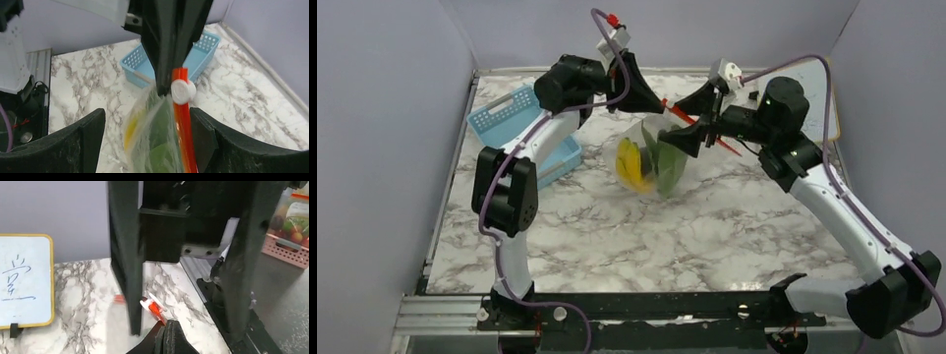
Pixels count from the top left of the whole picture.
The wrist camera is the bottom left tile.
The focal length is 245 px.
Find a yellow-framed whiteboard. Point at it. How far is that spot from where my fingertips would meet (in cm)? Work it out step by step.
Where the fingertips would meet: pixel (166, 325), depth: about 14.9 cm
Yellow-framed whiteboard: pixel (11, 283), depth: about 52.6 cm
Ahead = object depth - fingertip depth = 52.6 - 14.9 = 37.7 cm
Right of the fingertips: about -35.7 cm
Down from the fingertips: about -4.5 cm
Total distance = sqrt(ahead^2 + right^2 + down^2) = sqrt(37.7^2 + (-35.7)^2 + (-4.5)^2) = 52.1 cm
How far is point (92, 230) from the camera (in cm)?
70.5
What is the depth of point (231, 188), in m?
0.17
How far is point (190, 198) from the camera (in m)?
0.18
